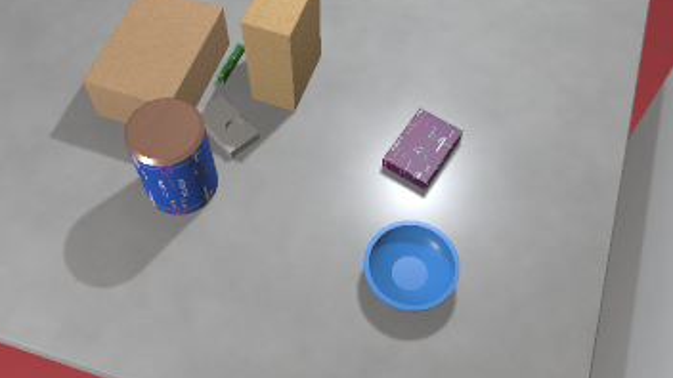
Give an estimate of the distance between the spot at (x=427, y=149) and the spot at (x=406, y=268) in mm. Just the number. 129
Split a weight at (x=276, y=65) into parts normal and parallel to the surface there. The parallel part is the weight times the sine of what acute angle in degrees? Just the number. 90
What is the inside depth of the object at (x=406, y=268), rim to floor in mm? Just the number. 23
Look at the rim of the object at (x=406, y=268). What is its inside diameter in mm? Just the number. 82
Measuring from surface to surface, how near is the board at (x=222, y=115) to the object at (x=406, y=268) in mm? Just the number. 172
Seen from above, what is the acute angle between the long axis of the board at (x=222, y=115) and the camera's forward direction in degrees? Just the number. 41
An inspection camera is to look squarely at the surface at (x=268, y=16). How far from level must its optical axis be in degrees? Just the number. 90
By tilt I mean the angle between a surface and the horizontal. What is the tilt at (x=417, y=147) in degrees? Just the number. 0
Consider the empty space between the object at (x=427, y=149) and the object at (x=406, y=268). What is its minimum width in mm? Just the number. 48
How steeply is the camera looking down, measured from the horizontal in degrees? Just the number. 63
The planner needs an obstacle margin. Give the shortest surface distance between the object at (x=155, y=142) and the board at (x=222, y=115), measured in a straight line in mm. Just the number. 20
